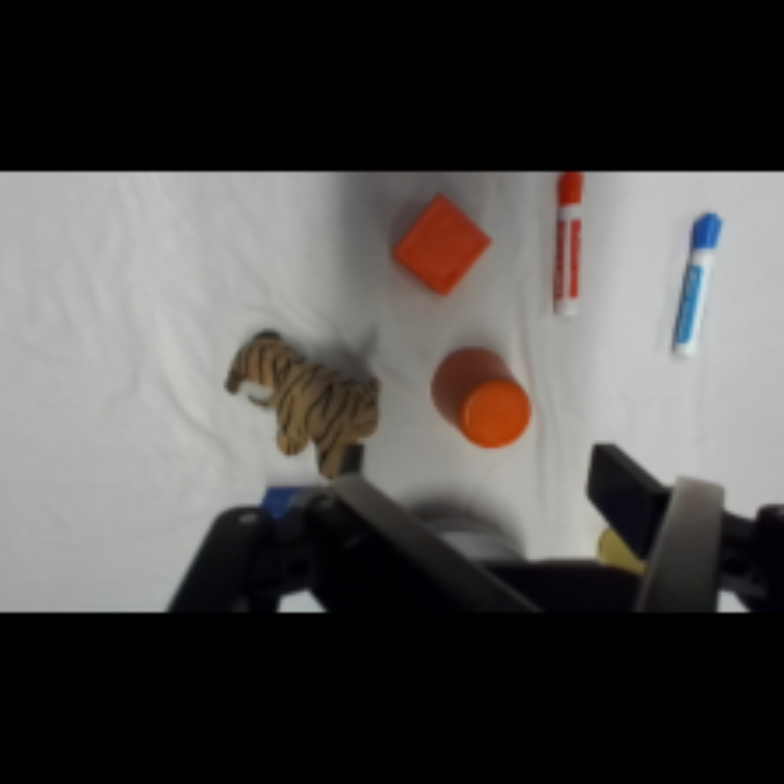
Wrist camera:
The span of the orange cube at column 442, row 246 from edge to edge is 51 mm.
